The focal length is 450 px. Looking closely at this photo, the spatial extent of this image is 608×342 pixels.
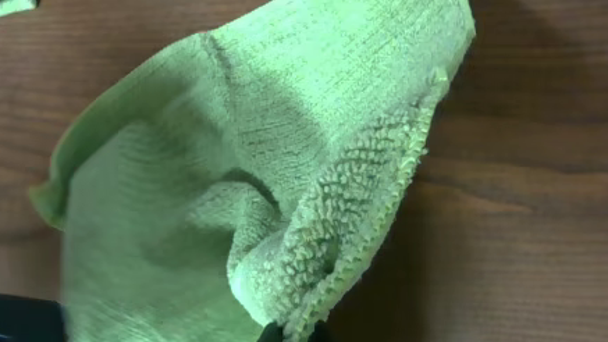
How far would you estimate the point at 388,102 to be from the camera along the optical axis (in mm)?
245

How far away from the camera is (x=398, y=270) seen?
0.238 meters

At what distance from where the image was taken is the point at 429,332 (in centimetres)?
22.8

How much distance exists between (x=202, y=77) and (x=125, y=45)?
0.263 feet

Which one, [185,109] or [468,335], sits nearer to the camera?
[468,335]

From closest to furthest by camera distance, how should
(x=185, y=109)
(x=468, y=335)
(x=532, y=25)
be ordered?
(x=468, y=335) → (x=532, y=25) → (x=185, y=109)

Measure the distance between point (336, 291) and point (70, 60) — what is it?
1.012 ft

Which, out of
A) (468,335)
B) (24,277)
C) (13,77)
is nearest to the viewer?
(468,335)

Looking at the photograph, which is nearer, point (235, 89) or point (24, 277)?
point (235, 89)

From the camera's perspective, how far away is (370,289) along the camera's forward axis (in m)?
0.239

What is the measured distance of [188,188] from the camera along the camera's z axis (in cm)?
25.7

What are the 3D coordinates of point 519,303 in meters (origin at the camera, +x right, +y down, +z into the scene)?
(0.105, 0.065, 0.220)

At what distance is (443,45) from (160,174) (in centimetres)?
17.0

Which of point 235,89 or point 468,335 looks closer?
point 468,335

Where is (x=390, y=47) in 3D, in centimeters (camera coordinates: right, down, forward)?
(4.7, -6.8, 25.3)

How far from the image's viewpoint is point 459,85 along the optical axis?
0.247 metres

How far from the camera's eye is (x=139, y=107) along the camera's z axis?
277 mm

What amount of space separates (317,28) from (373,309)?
0.160 m

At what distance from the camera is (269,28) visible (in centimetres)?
27.1

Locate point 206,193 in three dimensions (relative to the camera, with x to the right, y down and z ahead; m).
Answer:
(-0.056, 0.013, 0.258)

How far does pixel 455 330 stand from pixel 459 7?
0.549ft

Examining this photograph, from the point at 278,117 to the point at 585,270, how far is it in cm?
17.4

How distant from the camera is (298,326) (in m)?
0.084
